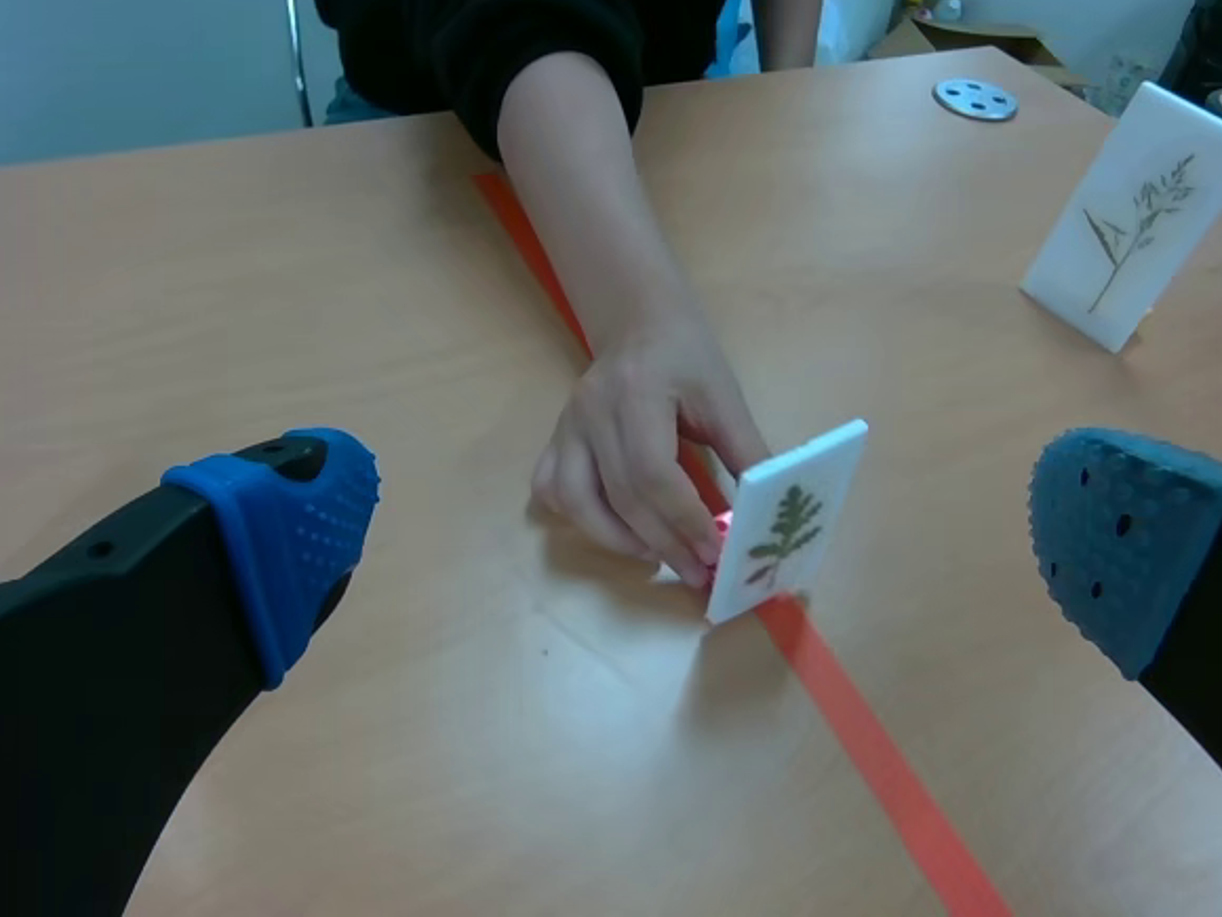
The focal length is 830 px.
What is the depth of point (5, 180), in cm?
51.3
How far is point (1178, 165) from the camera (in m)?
0.455
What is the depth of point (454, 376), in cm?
44.3
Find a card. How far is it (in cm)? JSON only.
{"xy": [1172, 163], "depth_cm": 45.7}
